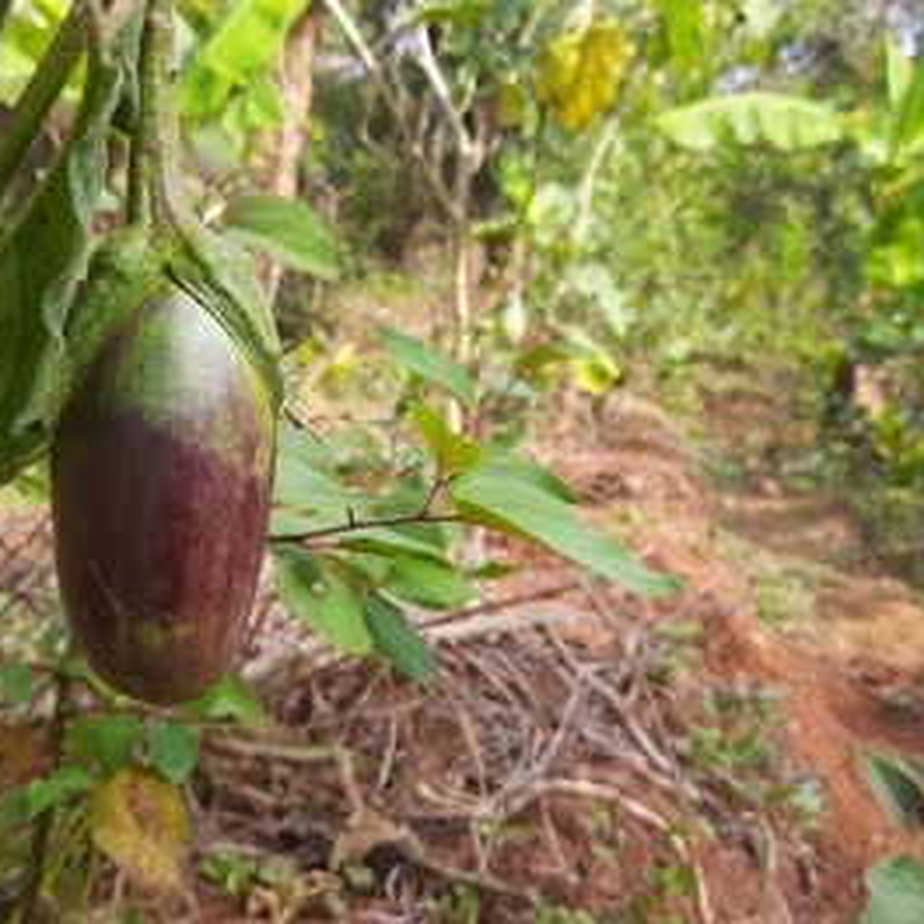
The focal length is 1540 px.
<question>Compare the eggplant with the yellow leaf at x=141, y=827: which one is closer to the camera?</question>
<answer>The eggplant.</answer>
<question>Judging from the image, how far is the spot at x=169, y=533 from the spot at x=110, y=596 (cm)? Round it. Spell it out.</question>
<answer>Two centimetres.</answer>
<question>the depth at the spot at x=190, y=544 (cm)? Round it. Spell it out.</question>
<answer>Thirty-two centimetres.</answer>
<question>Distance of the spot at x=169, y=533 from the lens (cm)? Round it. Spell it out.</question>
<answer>Thirty-two centimetres.</answer>
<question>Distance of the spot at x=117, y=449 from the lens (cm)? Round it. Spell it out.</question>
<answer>Thirty-one centimetres.</answer>
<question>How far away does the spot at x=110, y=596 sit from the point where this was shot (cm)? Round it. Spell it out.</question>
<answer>Thirty-two centimetres.</answer>
